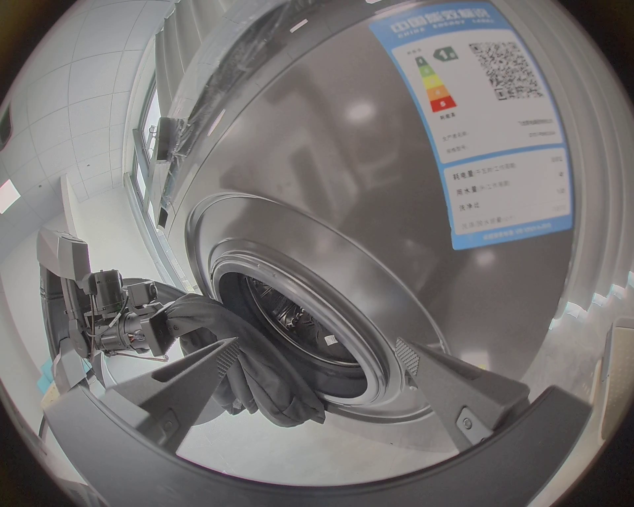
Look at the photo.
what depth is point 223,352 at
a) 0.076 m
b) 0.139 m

a)

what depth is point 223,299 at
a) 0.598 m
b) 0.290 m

b)

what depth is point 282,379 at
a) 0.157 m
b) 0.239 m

b)

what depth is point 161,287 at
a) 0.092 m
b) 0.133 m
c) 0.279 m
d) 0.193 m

c)

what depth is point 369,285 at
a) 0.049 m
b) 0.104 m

b)

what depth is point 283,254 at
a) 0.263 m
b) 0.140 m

b)

